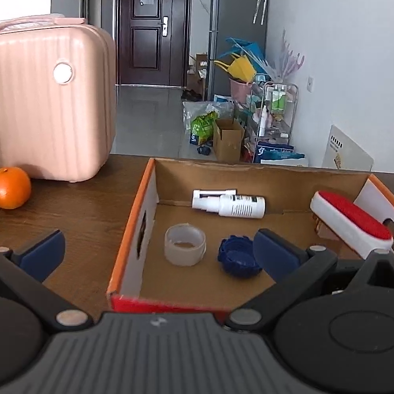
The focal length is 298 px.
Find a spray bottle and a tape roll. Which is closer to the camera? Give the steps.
Spray bottle: at (229, 204), depth: about 37.8 cm
Tape roll: at (184, 246), depth: about 32.6 cm
Comparison: 32.6 < 37.8
Closer to the camera: tape roll
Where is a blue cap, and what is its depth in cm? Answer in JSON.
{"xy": [239, 255], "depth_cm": 29.8}
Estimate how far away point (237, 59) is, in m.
2.452
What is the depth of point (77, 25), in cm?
37.4
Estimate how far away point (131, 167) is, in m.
0.513
